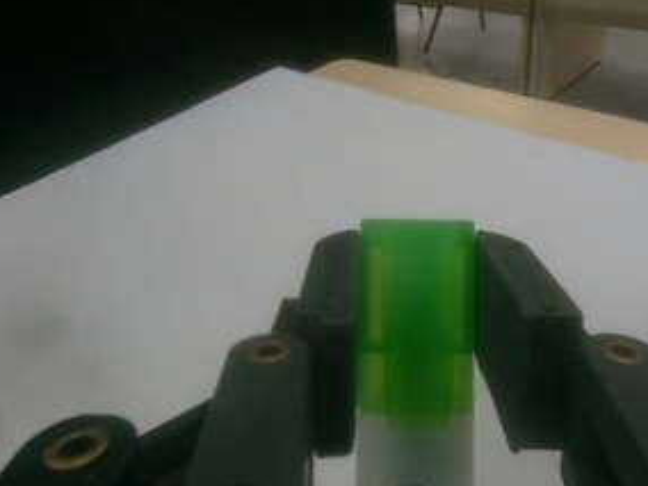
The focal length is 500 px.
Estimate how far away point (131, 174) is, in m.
0.42
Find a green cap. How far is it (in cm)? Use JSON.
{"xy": [416, 252], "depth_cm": 9.2}
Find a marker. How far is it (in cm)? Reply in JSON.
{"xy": [414, 455], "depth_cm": 9.0}
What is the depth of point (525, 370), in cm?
7.4
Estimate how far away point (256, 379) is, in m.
0.06
